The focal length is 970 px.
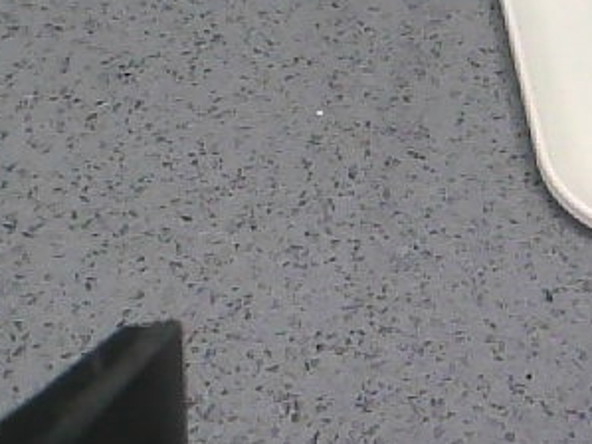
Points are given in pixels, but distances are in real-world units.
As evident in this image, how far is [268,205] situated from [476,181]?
0.070m

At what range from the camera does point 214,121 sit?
33.3cm

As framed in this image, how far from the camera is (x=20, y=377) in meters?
0.283

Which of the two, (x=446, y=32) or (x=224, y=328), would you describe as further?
(x=446, y=32)

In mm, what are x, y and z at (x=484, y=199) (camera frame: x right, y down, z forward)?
(62, -7, 317)

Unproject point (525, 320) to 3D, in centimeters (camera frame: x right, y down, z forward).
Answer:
(7.0, 3.0, 29.4)

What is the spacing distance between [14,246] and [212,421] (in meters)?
0.082

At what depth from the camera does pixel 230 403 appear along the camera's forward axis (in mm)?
279

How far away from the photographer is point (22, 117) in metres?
0.331

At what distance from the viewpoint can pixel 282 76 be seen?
1.129 feet

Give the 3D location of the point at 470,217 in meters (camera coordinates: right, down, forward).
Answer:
(0.057, -0.001, 0.313)

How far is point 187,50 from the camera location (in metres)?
0.349

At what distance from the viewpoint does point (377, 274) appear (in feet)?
0.989

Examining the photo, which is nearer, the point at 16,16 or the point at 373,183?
the point at 373,183

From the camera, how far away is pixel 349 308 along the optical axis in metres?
0.295

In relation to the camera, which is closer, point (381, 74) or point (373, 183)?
point (373, 183)

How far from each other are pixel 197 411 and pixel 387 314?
2.42 inches

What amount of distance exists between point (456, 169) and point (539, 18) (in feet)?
0.265

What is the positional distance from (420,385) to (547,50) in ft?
0.470

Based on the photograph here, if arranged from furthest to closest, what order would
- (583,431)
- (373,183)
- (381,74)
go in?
(381,74) > (373,183) > (583,431)

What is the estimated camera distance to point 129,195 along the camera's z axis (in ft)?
1.036

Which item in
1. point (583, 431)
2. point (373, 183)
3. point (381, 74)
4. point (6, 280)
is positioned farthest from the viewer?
point (381, 74)

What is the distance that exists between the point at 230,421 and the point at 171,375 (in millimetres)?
168
